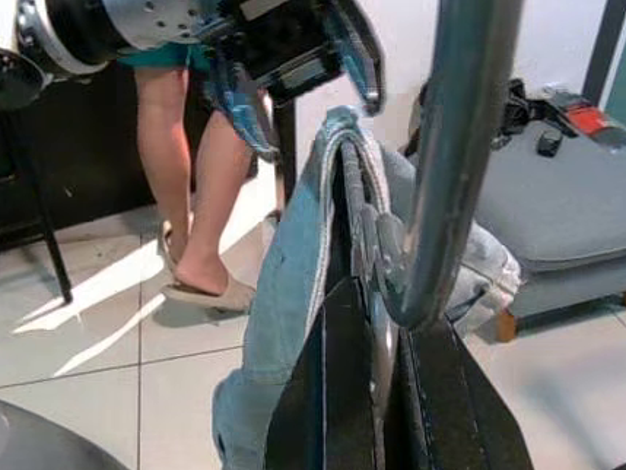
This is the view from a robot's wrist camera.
Of the surface at x=515, y=108 and the surface at x=244, y=48, the one in front from the camera's view is the surface at x=244, y=48.
Of the surface at x=159, y=177 and the surface at x=482, y=463, the one in front from the camera's view is the surface at x=482, y=463.
Of the surface at x=126, y=424 and the surface at x=355, y=167, the one in front from the camera's view is the surface at x=355, y=167.
The surface at x=159, y=177 lies at a distance from the surface at x=355, y=167 of about 1175 mm.
From the lens, the surface at x=145, y=308 is about 1343 mm away.
Measured in 3D, the distance from the surface at x=126, y=424 to the surface at x=515, y=108 is 993 mm.
